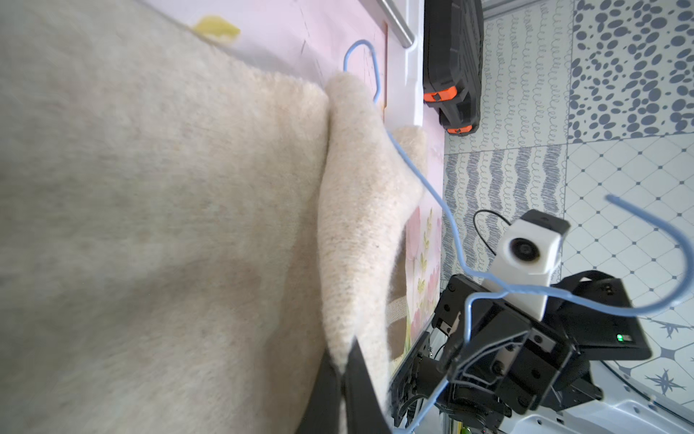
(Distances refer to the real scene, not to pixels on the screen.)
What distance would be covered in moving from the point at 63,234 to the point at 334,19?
0.252 m

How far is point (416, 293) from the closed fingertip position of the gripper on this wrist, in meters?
0.433

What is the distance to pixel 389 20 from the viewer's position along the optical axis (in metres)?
0.263

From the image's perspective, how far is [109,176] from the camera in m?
0.075

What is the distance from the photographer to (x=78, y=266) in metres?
0.075

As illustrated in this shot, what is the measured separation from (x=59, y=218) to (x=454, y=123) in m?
0.626

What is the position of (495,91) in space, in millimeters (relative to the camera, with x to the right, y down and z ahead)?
(404, -299, 643)

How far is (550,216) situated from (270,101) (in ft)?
0.768

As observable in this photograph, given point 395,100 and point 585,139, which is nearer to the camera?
point 395,100

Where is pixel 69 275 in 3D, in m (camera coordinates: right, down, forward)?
(-0.084, 0.018, 0.074)

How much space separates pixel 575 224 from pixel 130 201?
30.47 inches

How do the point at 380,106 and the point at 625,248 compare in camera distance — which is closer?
the point at 380,106

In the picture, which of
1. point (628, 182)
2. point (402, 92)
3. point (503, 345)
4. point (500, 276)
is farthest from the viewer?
point (628, 182)

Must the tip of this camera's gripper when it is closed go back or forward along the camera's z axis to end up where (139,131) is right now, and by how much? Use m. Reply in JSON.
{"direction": "back", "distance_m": 0.017}

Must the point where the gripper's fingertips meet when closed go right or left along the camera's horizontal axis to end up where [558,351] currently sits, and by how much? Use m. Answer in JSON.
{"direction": "right", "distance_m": 0.175}

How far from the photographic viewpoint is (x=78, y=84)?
0.228 feet

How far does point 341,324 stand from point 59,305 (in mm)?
87

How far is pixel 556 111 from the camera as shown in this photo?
57.2 centimetres

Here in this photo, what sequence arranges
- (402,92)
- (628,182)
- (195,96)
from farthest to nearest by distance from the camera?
1. (628,182)
2. (402,92)
3. (195,96)

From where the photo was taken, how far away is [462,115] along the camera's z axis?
21.77 inches

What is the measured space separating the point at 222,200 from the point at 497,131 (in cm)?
73.4

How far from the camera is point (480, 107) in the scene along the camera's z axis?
663 mm

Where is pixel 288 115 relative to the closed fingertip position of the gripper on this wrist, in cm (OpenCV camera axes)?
(-2.9, -9.9, 3.5)

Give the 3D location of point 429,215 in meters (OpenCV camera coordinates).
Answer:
(0.195, 0.008, 0.548)

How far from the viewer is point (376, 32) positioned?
30.8cm

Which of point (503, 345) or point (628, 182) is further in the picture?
point (628, 182)

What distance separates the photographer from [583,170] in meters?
0.548
